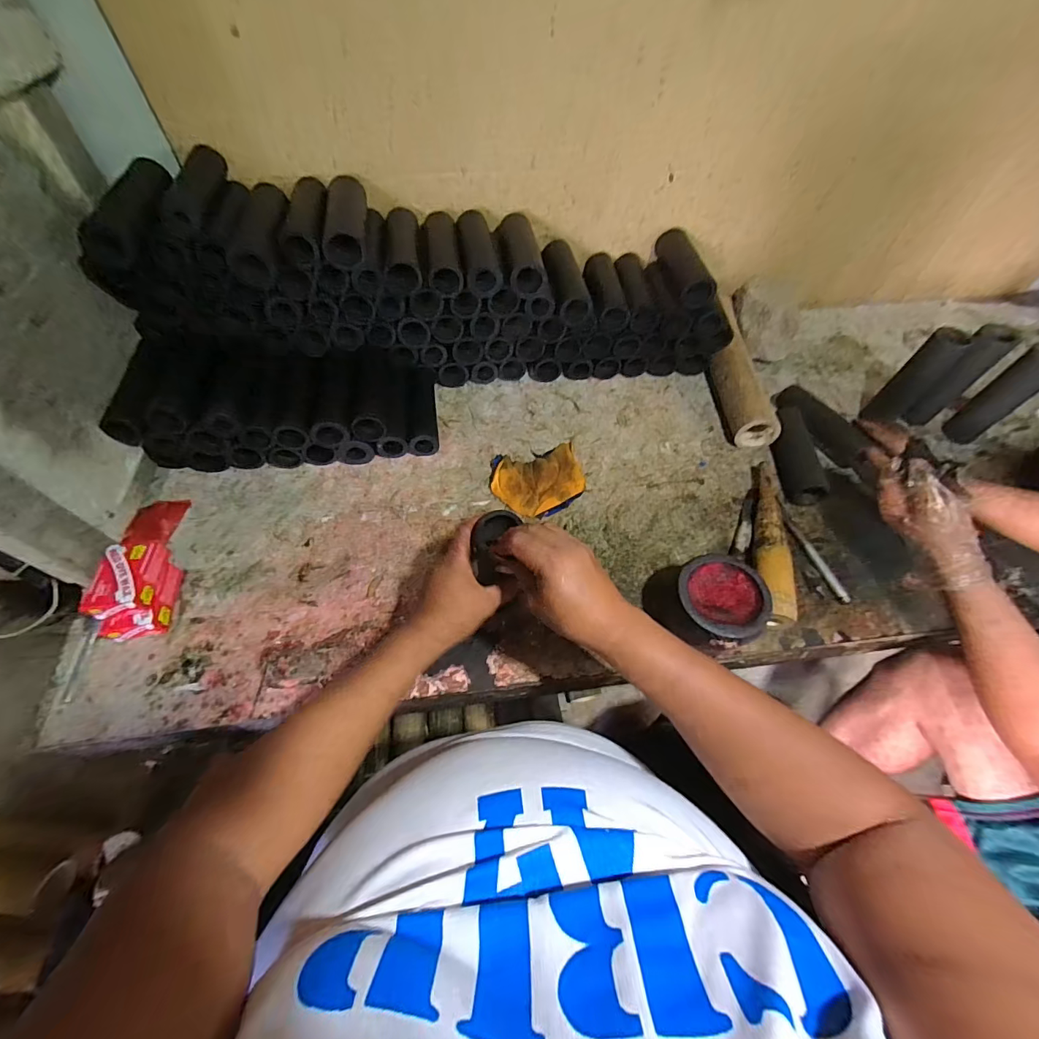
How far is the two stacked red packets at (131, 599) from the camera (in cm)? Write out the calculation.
Edges: (82, 593), (181, 593)
Actual size: about 12.7 cm
Size in pixels = 181 - 82 = 99 px
Focal length: about 440 px
Depth = focal length * actual size / size in pixels = 440 * 12.7 / 99 = 56.4 cm
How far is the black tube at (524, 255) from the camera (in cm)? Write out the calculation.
Edges: (512, 214), (531, 295)
Actual size: about 14.0 cm
Size in pixels = sqrt((531 - 512)^2 + (295 - 214)^2) = 83 px
Depth = focal length * actual size / size in pixels = 440 * 14.0 / 83 = 74.2 cm
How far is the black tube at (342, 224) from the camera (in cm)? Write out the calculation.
Edges: (348, 176), (341, 270)
Actual size: about 14.7 cm
Size in pixels = sqrt((348 - 341)^2 + (270 - 176)^2) = 94 px
Depth = focal length * actual size / size in pixels = 440 * 14.7 / 94 = 68.8 cm
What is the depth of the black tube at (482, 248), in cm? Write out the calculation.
Edges: (470, 210), (487, 297)
Actual size: about 14.7 cm
Size in pixels = sqrt((487 - 470)^2 + (297 - 210)^2) = 89 px
Depth = focal length * actual size / size in pixels = 440 * 14.7 / 89 = 72.7 cm
